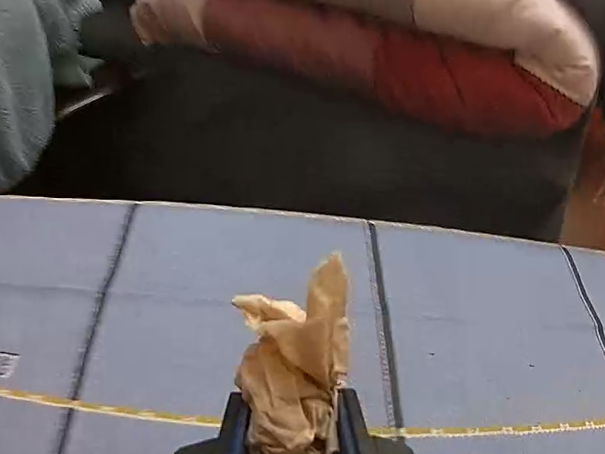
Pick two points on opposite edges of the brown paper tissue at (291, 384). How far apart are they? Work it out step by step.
Actual size ≈ 2.4 cm
Opposite edges: (238, 386), (340, 384)
Size in pixels = √((340 − 238)² + (386 − 384)²) = 102 px
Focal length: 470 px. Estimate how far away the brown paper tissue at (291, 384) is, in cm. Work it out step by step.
Depth = focal length × actual size / size in pixels = 470 × 2.4 / 102 = 11.1 cm
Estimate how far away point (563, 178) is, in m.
0.405
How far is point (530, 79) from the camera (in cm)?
34.2
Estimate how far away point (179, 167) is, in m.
0.644
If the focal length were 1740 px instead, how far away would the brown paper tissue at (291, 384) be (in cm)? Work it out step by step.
Depth = focal length × actual size / size in pixels = 1740 × 2.4 / 102 = 40.9 cm
